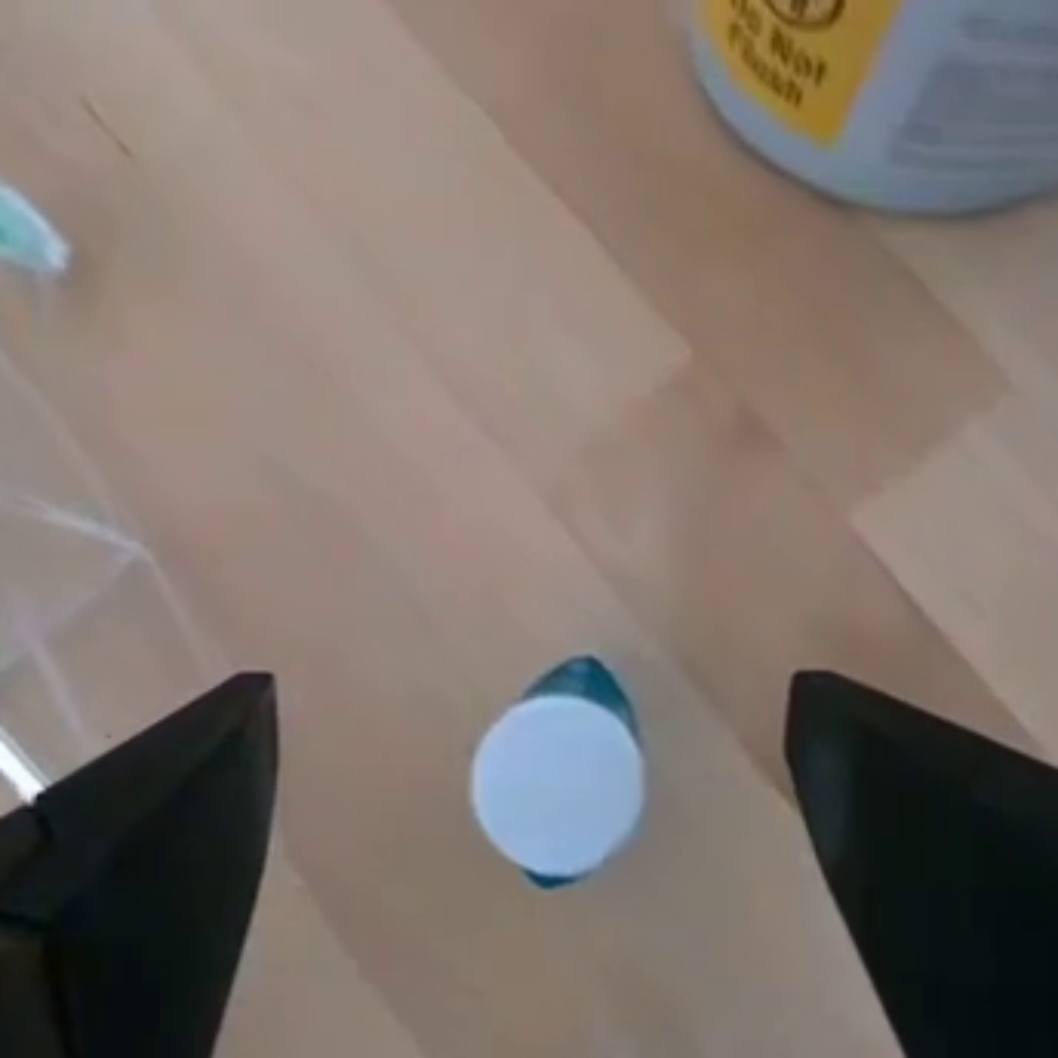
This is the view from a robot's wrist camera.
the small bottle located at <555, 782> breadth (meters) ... 0.025
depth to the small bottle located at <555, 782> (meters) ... 0.127
